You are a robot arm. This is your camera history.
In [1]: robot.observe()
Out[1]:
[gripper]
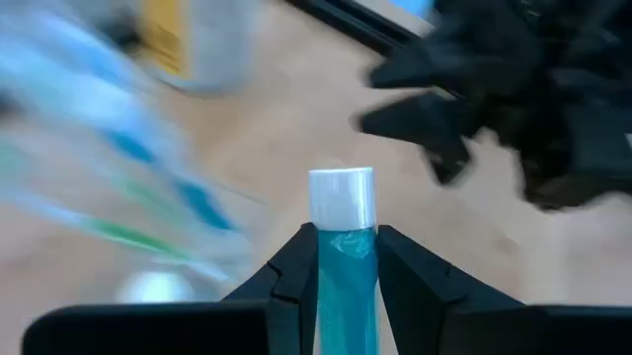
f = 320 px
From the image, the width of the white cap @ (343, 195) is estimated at 21 mm.
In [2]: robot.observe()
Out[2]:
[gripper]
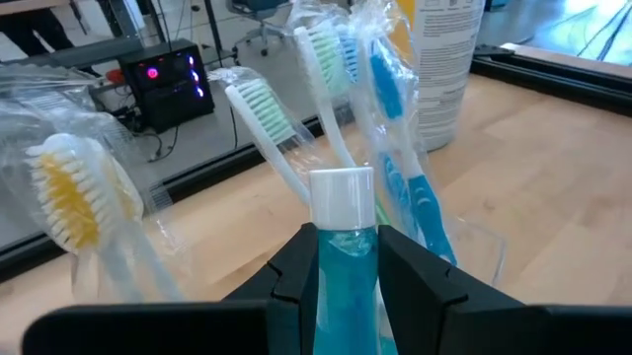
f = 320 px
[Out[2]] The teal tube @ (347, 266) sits 99 mm from the camera.
